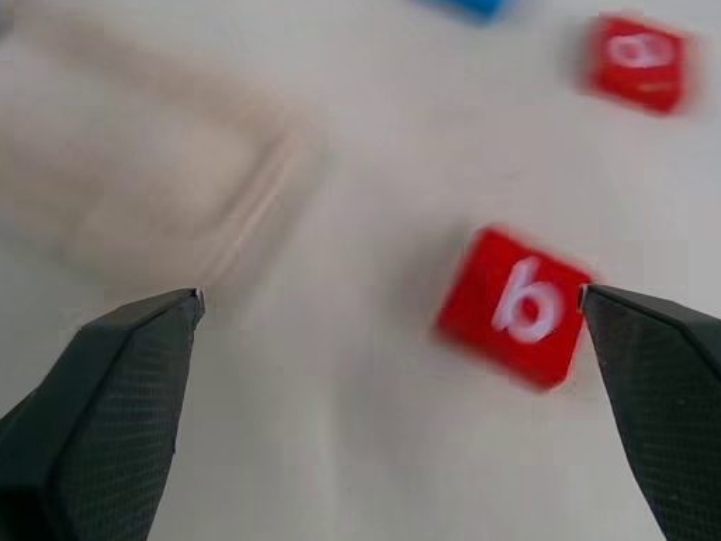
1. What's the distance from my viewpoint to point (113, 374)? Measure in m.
0.067
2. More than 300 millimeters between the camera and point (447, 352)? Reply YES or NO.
NO
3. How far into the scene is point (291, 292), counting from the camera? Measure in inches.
5.7
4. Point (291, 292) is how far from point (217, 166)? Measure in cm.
4.2
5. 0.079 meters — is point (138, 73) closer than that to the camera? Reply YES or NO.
NO
